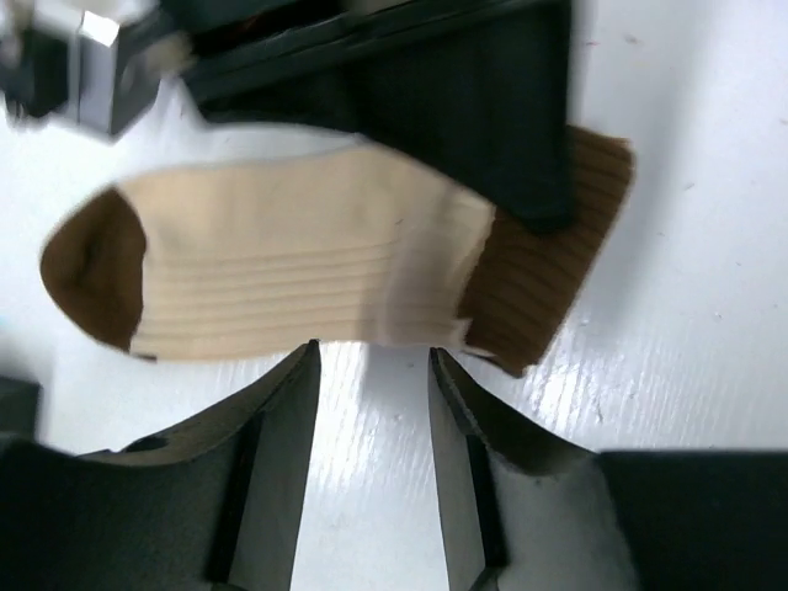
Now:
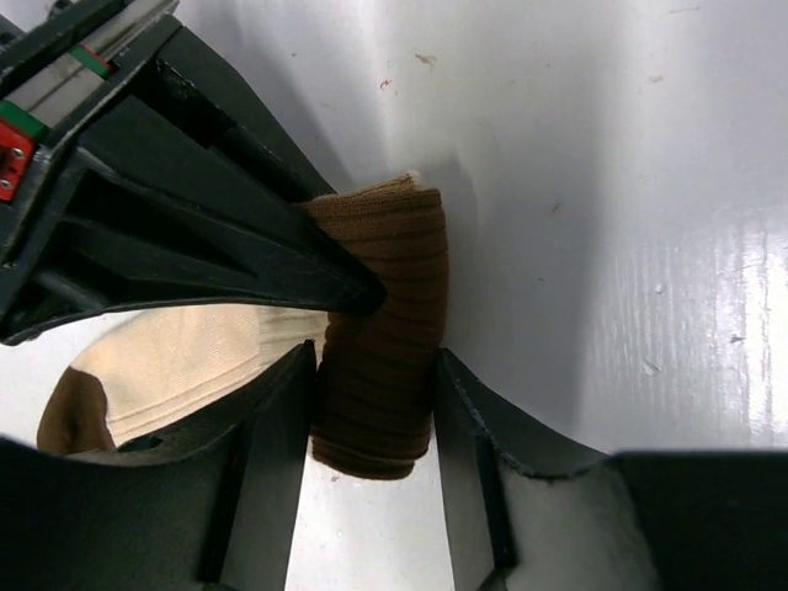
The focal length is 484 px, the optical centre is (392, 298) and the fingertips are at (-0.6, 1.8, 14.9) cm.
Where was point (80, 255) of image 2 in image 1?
[365, 73]
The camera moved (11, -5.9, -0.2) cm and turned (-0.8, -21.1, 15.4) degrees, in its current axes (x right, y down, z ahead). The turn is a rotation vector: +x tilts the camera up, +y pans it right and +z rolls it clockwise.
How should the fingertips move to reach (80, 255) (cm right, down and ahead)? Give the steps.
Same point in image 1: (365, 73)
Lens distortion: small
Without the rotation = (365, 73) rotated by (0.8, 21.1, -15.4) degrees = (483, 50)
Shift in x = 483 - 80 = 403 px
Pixels from centre = 483 - 392 = 91 px
Depth = (focal length * move right - pixels from centre * move ahead) / shift = (484 * 11 - 91 * (-0.2)) / 403 = (5324 - (-18.2)) / 403 = 5342.2 / 403 = 13.3 cm
Right of the camera = (x - centre x) * depth / focal length = (80 - 392) * 13.3 / 484 = -8.6 cm
Down from the camera = (y - centre y) * depth / focal length = (255 - 298) * 13.3 / 484 = -1.2 cm
Offset = (right, down, depth) - fingertips = (-8.6, -1.2, 13.3) - (-0.6, 1.8, 14.9) = (-8.0, -3.0, -1.6) cm
Would closing now pinch that exact spot? no
